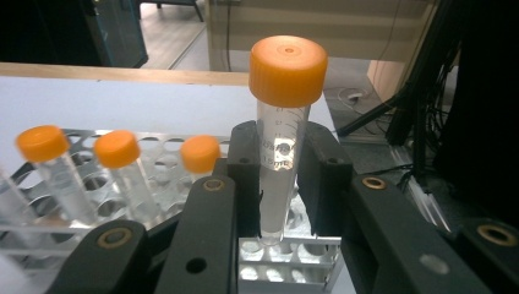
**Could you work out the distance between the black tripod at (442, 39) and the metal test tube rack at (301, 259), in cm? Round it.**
129 centimeters

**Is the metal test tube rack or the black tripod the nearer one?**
the metal test tube rack

